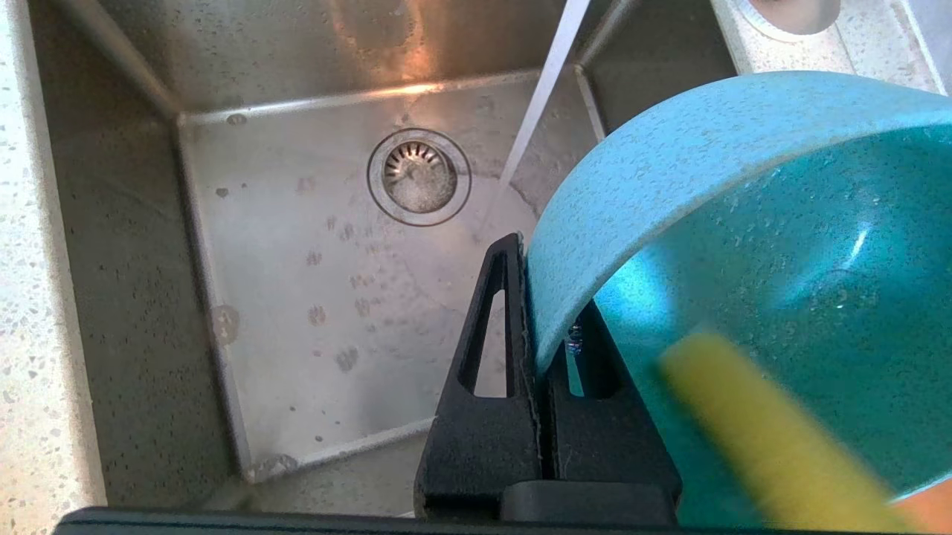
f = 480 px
> Is the round strainer drain located at (418, 169)'s width bigger than 0.08m? Answer yes or no.
Yes
> I want to know how far the round strainer drain located at (418, 169) is from the camera. Measure in m.
About 0.534m
